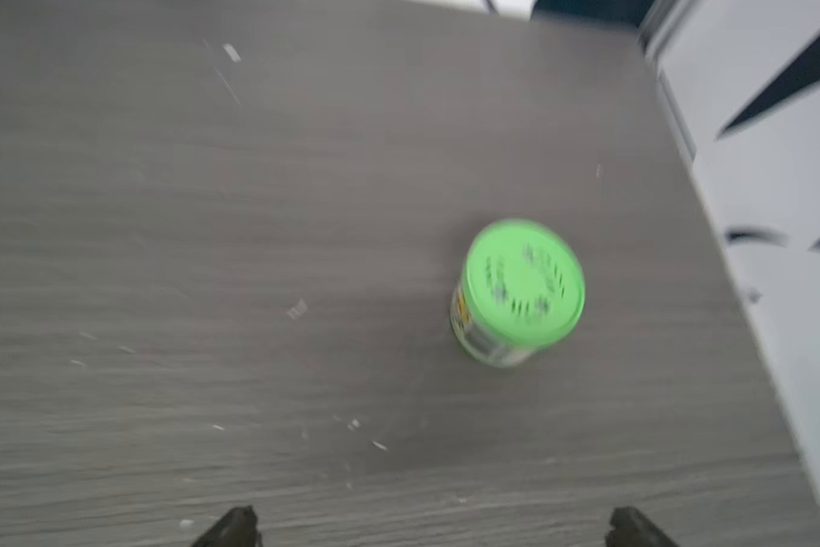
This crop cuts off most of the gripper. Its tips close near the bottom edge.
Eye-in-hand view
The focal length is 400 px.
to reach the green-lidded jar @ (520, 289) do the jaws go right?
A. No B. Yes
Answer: B
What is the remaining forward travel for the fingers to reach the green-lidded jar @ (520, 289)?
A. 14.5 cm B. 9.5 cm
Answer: A
